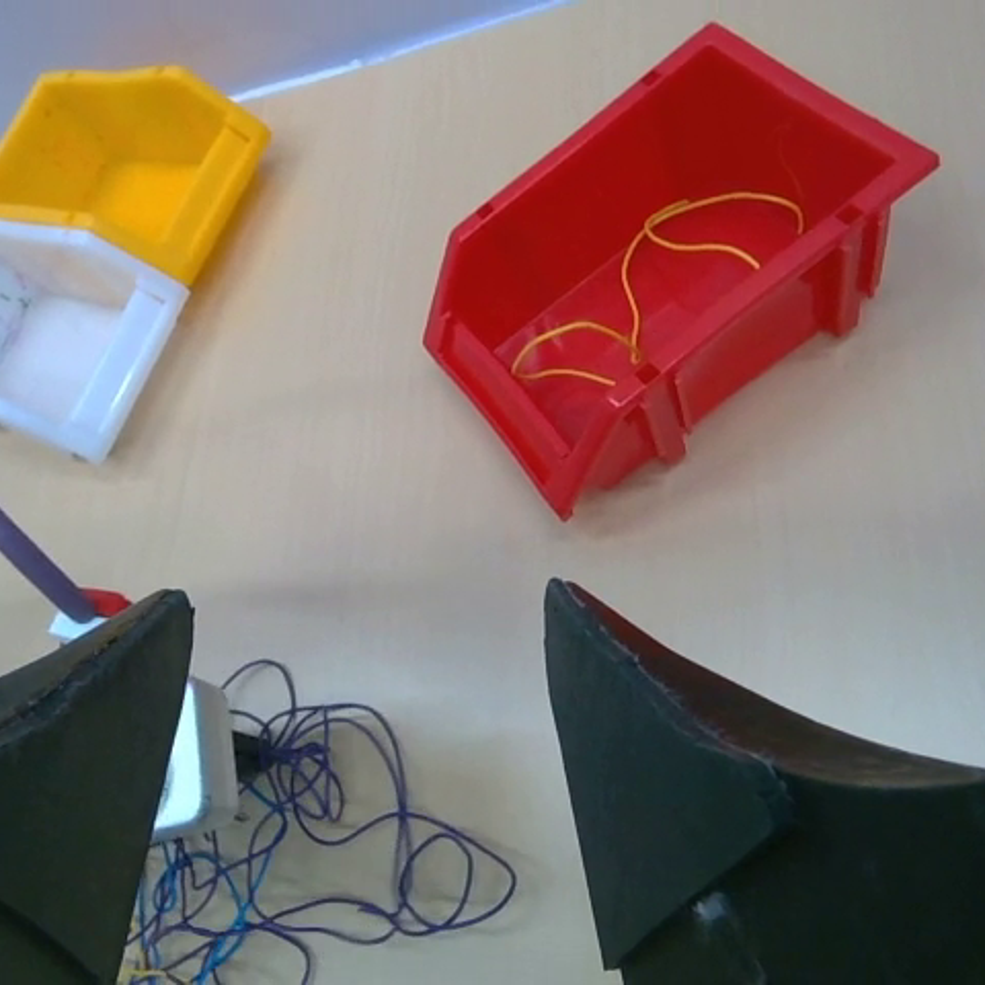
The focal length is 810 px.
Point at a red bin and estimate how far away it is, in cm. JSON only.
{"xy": [715, 124], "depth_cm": 34.6}
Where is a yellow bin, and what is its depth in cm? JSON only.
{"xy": [140, 159], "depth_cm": 59.2}
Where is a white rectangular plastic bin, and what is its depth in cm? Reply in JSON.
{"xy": [31, 327], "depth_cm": 58.0}
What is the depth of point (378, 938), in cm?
33.4
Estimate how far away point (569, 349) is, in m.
0.390
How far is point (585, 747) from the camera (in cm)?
11.8
